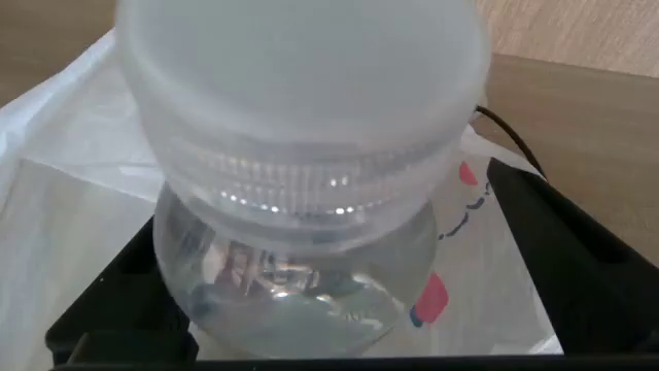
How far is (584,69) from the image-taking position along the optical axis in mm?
316

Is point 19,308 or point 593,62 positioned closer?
point 19,308

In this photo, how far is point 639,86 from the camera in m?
0.302

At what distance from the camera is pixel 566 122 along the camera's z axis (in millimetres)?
277

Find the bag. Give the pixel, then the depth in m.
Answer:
(62, 186), 0.182 m

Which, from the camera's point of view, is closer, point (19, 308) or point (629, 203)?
point (19, 308)

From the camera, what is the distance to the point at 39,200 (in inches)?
6.83

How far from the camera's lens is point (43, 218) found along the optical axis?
17.4 cm

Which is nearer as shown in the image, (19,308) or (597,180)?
(19,308)

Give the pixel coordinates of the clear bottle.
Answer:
(299, 206)

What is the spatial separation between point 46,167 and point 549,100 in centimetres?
37.0

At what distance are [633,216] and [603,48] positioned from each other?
0.530 ft

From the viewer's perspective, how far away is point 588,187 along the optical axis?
0.241 meters

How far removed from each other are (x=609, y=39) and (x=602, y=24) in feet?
0.056

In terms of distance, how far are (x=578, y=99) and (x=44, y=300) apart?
1.350ft

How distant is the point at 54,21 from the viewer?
15.27 inches

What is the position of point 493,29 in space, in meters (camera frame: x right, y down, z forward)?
(0.156, -0.144, 0.309)

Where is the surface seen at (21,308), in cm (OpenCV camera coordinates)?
(-15.3, 6.3, 16.8)

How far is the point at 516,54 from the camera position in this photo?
320 millimetres
